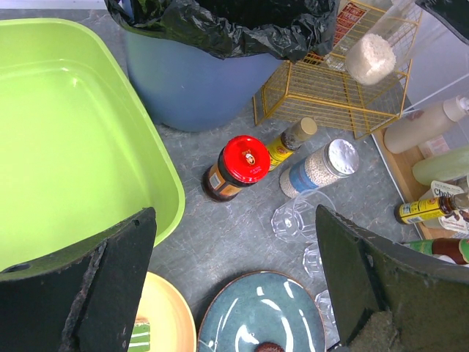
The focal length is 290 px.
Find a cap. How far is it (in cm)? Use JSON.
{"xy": [246, 158], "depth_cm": 38.0}
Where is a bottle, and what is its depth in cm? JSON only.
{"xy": [422, 125], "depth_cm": 58.2}
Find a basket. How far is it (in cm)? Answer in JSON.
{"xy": [316, 88], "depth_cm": 66.1}
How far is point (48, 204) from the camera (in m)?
0.396
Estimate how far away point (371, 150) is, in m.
0.665
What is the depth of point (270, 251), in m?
0.497
